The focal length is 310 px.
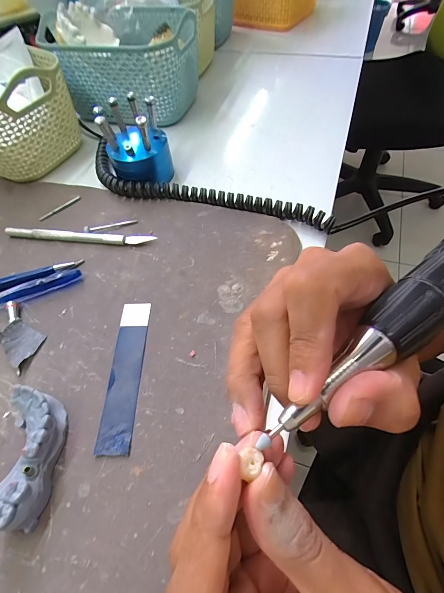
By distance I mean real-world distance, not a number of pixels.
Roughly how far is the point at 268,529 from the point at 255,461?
0.020 meters

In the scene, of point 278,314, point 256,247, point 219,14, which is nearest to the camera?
point 278,314

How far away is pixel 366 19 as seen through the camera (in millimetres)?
680

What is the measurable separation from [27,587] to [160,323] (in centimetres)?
15.2

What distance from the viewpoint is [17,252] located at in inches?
10.88

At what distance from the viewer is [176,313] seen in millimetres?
230

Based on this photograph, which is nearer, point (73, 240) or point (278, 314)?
point (278, 314)

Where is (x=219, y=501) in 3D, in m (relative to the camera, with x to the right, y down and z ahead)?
(-0.001, 0.064, 0.097)

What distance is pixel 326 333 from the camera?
11.3 centimetres

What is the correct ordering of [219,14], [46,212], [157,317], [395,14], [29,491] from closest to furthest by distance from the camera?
[29,491]
[157,317]
[46,212]
[219,14]
[395,14]

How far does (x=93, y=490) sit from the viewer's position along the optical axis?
0.172 metres

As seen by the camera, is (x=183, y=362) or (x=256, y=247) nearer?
(x=183, y=362)

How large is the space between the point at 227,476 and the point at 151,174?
272mm

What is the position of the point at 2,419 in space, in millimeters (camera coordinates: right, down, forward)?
(-139, 77, 195)

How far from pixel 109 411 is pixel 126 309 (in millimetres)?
74

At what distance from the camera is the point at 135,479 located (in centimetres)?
17.4

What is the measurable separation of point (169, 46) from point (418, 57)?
125.1cm

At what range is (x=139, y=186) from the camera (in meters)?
0.294

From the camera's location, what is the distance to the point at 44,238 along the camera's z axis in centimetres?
28.0

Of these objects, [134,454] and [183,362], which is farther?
[183,362]

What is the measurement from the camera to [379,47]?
208.2 cm

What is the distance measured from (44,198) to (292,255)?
0.257 metres

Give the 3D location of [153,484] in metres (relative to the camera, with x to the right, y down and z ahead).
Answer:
(-0.038, 0.104, 0.172)
